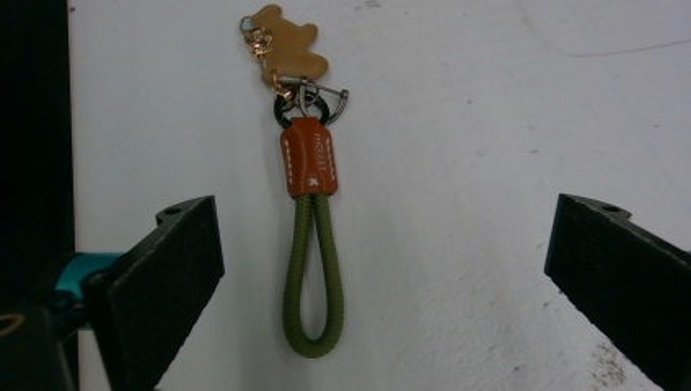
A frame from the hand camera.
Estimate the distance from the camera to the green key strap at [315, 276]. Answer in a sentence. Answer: Along the camera's viewing axis, the green key strap at [315, 276] is 15.5 centimetres out.
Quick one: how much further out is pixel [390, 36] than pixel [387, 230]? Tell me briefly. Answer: The range offset of pixel [390, 36] beyond pixel [387, 230] is 3.9 centimetres.
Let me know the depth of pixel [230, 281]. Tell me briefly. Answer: The camera sees pixel [230, 281] at a depth of 15.0 centimetres.
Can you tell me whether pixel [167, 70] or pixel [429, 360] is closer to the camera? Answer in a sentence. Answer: Between pixel [167, 70] and pixel [429, 360], the lens is nearest to pixel [429, 360].
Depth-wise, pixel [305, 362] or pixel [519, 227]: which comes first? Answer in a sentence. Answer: Of pixel [305, 362] and pixel [519, 227], the shallower in depth is pixel [305, 362].
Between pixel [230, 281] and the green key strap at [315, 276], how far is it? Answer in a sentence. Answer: The straight-line distance between the green key strap at [315, 276] and pixel [230, 281] is 3.6 centimetres.
